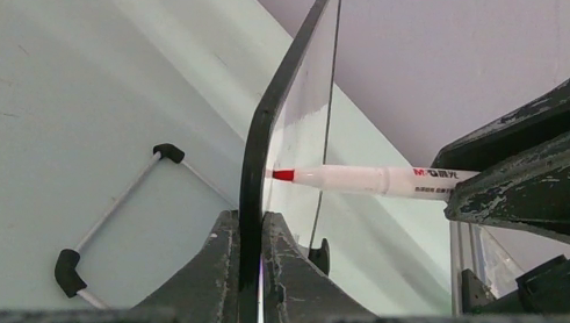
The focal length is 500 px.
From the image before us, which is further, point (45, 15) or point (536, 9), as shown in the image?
point (536, 9)

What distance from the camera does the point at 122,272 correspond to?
29.0cm

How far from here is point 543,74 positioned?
0.742m

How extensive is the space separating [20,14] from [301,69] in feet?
0.951

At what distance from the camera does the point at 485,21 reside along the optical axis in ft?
2.403

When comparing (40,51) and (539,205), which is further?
(40,51)

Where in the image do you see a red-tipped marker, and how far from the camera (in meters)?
(368, 180), 0.155 meters

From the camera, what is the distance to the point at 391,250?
56.5 cm

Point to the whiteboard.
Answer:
(293, 101)

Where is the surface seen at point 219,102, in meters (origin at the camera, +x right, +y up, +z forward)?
(-0.065, 0.058, 0.491)

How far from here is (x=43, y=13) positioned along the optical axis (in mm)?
383

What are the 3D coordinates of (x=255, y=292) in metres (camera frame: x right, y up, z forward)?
(-0.007, -0.032, 0.122)

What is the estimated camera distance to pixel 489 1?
0.720 metres

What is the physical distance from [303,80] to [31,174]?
0.618ft

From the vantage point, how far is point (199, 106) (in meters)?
0.460

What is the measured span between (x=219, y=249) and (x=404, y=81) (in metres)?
0.730

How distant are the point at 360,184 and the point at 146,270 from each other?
195 millimetres

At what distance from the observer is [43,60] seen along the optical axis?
35.2 cm

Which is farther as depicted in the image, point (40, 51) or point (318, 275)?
point (40, 51)
